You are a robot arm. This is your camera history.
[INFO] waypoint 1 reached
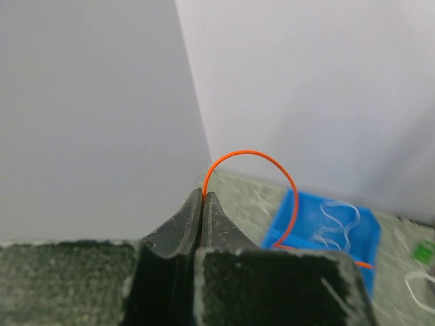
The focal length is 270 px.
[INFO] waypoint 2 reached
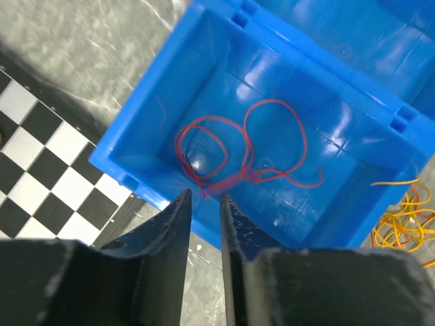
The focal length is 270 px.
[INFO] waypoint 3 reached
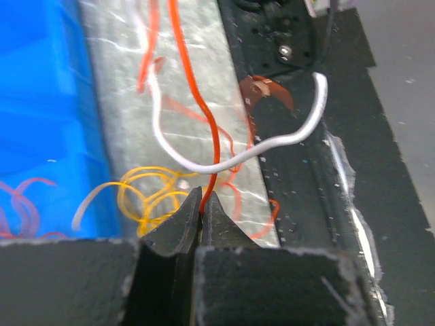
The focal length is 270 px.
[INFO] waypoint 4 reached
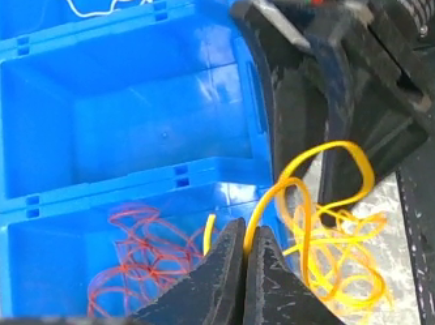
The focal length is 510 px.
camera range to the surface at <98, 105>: 58.6cm
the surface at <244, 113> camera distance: 54.1cm
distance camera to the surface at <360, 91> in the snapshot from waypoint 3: 23.9cm
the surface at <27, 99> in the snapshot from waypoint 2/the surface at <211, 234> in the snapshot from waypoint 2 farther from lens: The surface at <27, 99> in the snapshot from waypoint 2
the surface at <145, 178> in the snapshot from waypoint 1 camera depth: 73.6cm
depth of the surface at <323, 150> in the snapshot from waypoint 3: 23.5cm
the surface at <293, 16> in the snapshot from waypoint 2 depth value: 29.2cm
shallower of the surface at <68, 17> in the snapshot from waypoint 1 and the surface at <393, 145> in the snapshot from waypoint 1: The surface at <68, 17> in the snapshot from waypoint 1
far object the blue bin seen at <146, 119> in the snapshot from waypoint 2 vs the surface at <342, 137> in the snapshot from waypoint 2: The surface at <342, 137> in the snapshot from waypoint 2
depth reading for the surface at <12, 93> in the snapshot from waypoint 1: 42.5cm
